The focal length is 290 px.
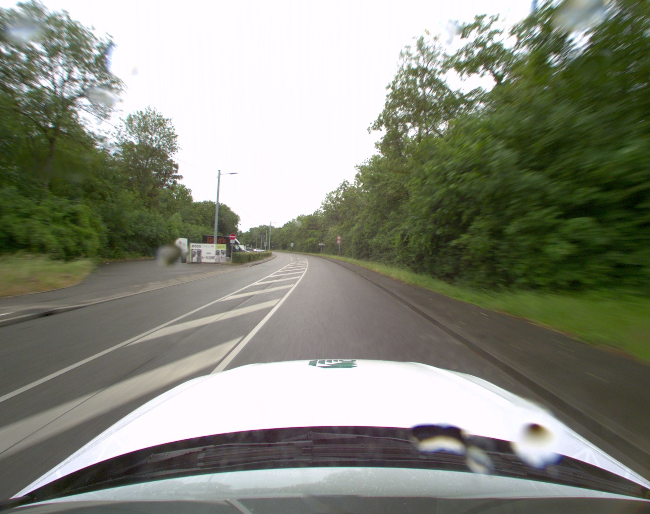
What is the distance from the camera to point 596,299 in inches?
228

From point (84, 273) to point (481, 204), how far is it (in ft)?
64.6

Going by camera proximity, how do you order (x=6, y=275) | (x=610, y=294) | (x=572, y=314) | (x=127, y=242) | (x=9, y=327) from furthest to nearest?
(x=127, y=242)
(x=6, y=275)
(x=9, y=327)
(x=610, y=294)
(x=572, y=314)

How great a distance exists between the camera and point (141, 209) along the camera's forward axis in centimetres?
3656

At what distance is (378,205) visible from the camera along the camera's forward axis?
87.5ft

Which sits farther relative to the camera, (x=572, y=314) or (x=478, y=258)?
(x=478, y=258)

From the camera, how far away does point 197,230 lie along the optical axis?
220 feet

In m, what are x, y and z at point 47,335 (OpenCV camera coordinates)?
(-5.14, 1.43, 5.51)

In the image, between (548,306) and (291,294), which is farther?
(291,294)

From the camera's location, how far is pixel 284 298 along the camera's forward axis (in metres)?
9.52

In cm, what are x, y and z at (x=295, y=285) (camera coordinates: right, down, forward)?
(-130, 124, 1310)

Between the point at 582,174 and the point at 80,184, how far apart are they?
39.0 m

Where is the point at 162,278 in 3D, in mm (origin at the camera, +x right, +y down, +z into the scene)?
(-8620, 1119, 15573)

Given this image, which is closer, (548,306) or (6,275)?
(548,306)

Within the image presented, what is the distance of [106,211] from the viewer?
3052cm

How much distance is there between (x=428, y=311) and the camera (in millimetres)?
6614

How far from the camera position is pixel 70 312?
7.52m

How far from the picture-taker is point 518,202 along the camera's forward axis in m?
7.04

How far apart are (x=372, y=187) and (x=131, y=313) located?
1023 inches

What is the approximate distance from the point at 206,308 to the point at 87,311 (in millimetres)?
3012

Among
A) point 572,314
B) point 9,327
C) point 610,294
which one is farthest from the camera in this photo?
point 9,327

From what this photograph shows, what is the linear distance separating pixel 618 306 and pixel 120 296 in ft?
42.8

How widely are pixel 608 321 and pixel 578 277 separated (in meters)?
1.81
